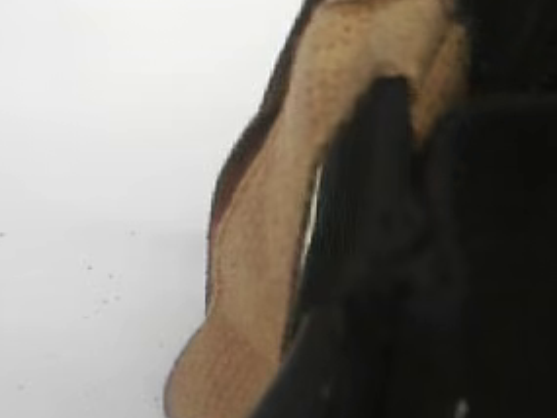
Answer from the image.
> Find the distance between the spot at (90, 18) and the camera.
56.3 cm
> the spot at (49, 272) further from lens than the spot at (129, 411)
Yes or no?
yes
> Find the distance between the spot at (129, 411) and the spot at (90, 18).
31.3 cm
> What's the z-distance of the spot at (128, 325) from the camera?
34.4 cm
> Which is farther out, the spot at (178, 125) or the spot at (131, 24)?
the spot at (131, 24)
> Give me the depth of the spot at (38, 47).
53.2 cm
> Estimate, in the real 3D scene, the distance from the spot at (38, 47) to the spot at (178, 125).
12.2 cm
